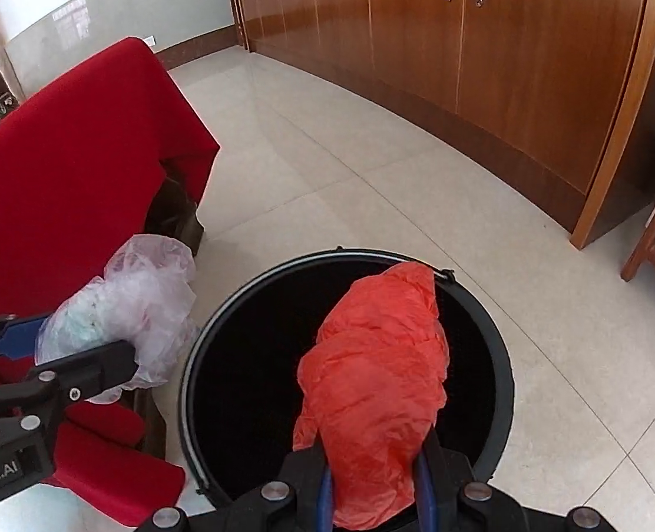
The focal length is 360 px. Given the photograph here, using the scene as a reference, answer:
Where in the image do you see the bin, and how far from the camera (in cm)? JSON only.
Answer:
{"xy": [493, 347], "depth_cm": 23.5}

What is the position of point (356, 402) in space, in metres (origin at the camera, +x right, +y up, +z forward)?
(0.007, -0.035, 0.089)

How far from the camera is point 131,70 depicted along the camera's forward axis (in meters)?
0.447

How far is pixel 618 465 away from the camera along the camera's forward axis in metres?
0.325

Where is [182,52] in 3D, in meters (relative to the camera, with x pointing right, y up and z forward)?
(-1.157, 1.700, 2.300)

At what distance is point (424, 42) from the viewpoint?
763 mm

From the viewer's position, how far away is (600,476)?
1.059 ft

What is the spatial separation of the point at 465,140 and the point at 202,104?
1.175 m

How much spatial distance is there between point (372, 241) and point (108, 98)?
0.518 metres

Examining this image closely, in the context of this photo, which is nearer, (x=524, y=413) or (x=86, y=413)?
(x=86, y=413)

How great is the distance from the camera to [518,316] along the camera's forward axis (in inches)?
20.50

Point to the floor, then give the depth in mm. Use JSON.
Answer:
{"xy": [575, 394], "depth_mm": 414}

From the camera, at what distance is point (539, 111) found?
568mm

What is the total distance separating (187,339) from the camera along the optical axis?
0.140m

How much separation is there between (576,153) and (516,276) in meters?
0.269

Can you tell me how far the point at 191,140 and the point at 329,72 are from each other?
892 millimetres

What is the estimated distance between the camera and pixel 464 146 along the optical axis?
0.832 meters

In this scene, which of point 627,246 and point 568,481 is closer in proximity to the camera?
point 568,481

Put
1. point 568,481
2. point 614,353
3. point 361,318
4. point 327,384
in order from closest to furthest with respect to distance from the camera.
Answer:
point 327,384
point 361,318
point 568,481
point 614,353
